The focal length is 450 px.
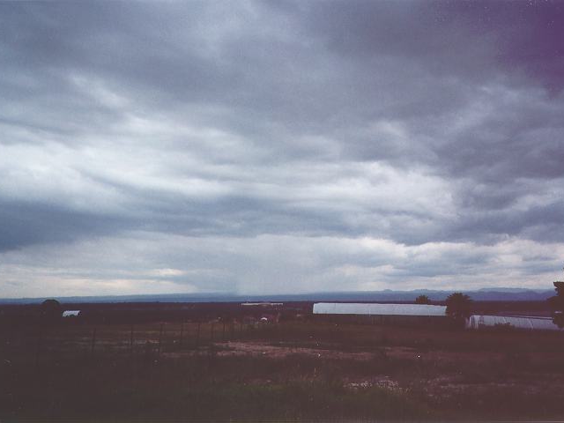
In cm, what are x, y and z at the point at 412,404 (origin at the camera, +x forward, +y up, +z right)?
(1651, -704, 476)

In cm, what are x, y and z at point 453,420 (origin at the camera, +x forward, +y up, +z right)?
(1519, -701, 574)

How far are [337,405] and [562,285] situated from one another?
133 ft

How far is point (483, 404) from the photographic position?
1801 cm

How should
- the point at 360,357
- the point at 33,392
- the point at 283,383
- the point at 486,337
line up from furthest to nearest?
the point at 486,337
the point at 360,357
the point at 283,383
the point at 33,392

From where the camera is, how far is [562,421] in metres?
14.9

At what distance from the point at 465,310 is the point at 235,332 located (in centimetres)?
3892

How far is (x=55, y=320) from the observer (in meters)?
67.1

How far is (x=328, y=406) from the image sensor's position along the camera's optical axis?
1581 centimetres

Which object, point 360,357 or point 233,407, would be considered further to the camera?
point 360,357

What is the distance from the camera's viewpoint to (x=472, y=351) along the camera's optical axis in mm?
39228

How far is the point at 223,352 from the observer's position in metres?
32.7

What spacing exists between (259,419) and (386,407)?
4813 mm

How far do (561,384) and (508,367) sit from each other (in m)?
5.59

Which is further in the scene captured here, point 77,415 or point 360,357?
point 360,357

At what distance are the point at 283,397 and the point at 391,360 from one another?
46.7ft

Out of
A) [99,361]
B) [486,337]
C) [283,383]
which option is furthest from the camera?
[486,337]

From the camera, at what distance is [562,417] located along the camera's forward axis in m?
16.2

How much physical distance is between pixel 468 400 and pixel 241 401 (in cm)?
938

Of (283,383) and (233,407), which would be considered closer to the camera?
(233,407)

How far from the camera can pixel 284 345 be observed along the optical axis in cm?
4090

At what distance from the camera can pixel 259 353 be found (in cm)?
3282

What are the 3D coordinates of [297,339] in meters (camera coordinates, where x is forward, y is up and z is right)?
(46.74, -13.20, 1.59)
